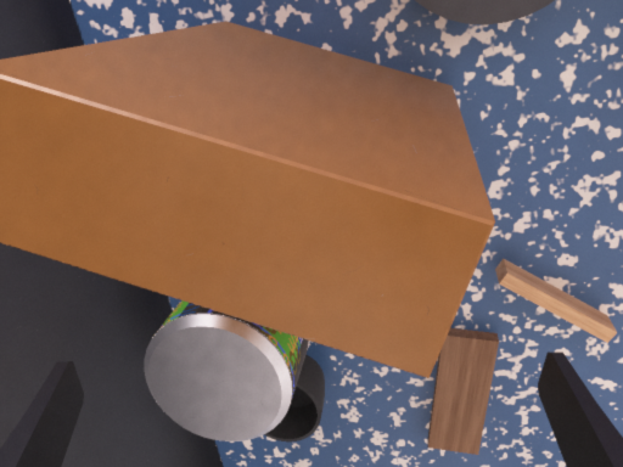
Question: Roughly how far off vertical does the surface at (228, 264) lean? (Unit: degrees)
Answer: 90

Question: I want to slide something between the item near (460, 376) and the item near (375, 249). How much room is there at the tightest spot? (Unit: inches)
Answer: 4.2

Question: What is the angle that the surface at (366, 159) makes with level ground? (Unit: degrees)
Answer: 90

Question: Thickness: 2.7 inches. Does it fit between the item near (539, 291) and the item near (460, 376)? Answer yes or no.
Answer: no

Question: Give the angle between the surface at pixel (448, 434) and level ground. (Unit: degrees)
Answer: 0

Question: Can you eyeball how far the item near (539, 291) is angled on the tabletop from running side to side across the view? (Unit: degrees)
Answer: 27

